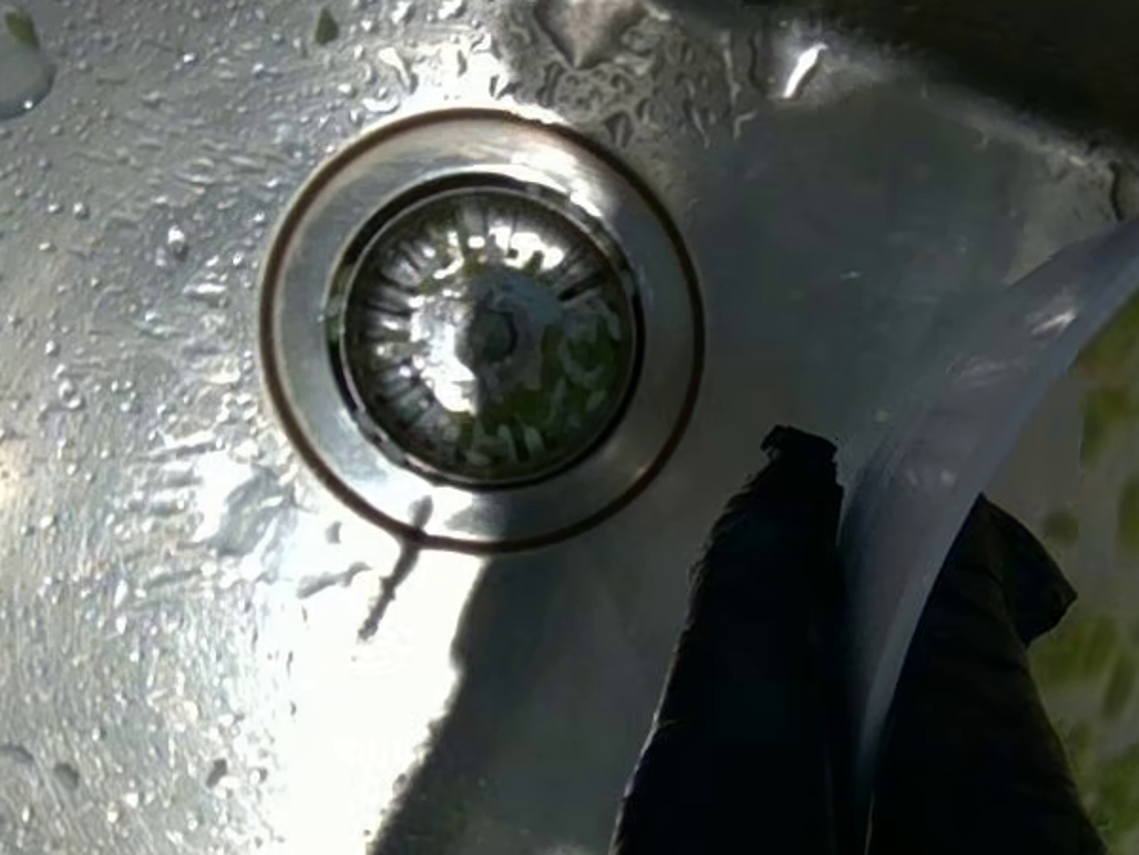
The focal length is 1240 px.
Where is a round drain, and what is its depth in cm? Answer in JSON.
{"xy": [482, 289], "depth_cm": 34.2}
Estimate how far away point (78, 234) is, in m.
0.324
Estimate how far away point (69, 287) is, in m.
0.326
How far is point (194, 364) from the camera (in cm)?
33.4
